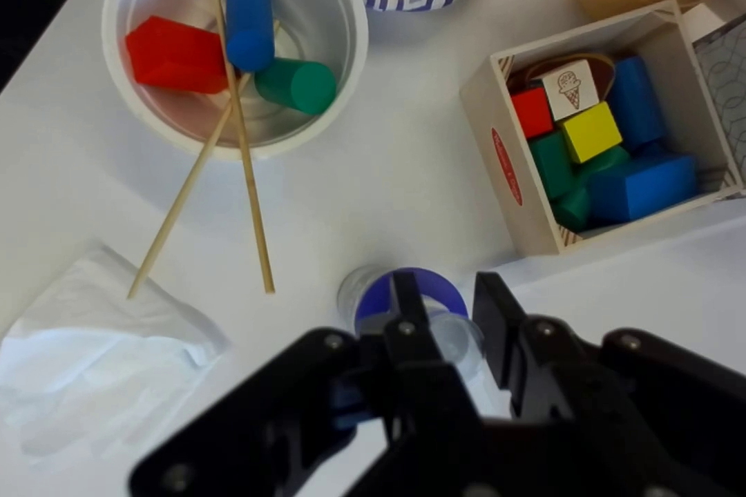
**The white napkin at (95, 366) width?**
About 0.13 meters across.

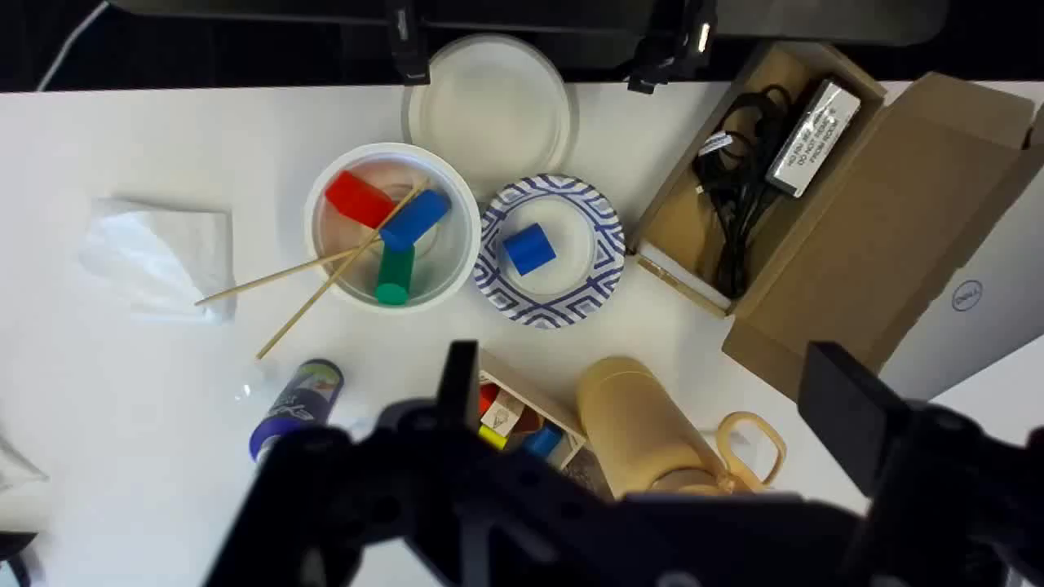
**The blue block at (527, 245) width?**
About 0.04 meters across.

